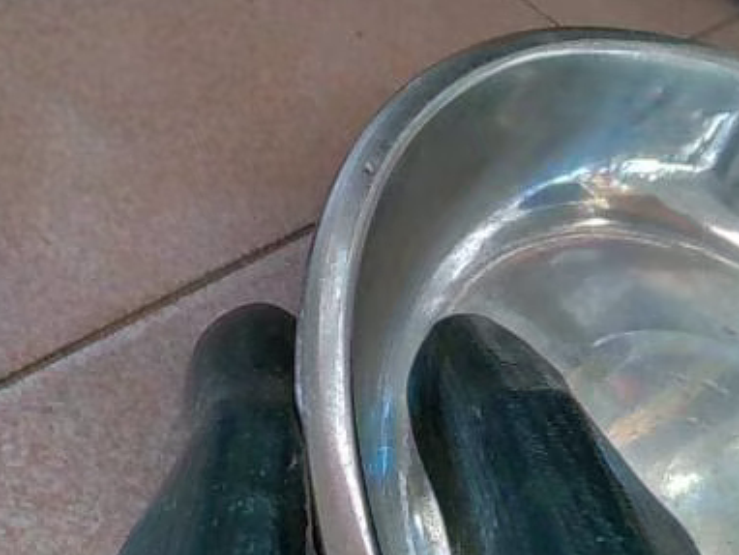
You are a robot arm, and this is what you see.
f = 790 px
Compute the depth of pixel (463, 457) in camera coordinates.
Answer:
2.9 inches
Please report the distance between the lens and pixel (91, 289).
Answer:
4.9 inches
Depth to pixel (567, 321), please.
Answer:
6.2 inches
In this image, is pixel (683, 116) over 4 inches away from the camera? True or false?
Answer:
true
